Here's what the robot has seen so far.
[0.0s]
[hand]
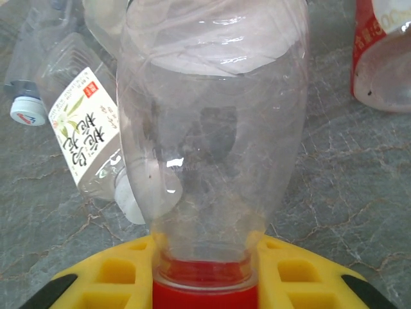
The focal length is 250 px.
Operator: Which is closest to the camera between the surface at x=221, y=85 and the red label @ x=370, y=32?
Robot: The red label @ x=370, y=32
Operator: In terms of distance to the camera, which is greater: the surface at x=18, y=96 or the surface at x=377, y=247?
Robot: The surface at x=18, y=96
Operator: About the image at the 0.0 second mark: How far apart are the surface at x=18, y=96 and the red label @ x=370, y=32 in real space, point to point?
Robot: 31 centimeters
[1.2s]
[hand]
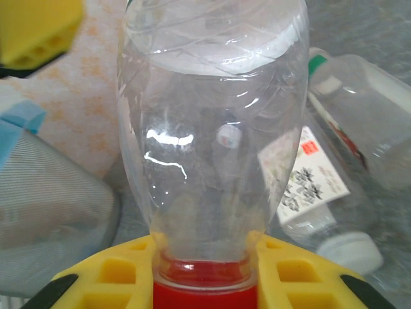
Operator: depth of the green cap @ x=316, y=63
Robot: 29 centimeters
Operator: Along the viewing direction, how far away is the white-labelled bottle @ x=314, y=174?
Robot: 21 centimeters
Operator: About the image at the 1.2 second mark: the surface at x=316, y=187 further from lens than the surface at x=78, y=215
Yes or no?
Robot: No
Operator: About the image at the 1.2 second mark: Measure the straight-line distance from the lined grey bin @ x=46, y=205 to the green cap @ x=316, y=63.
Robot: 40 centimeters
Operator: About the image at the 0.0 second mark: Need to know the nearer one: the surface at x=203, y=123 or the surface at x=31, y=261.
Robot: The surface at x=203, y=123
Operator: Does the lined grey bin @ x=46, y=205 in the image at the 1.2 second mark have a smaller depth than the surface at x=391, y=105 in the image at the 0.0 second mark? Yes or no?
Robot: No
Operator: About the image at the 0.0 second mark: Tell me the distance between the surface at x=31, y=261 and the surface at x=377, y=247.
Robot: 27 centimeters
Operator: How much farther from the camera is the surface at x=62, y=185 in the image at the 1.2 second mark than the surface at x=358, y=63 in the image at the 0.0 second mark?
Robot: 27 centimeters
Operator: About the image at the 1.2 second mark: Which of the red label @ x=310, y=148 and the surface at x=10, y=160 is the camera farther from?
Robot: The surface at x=10, y=160
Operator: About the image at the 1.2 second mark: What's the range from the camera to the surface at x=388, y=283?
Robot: 18 centimeters
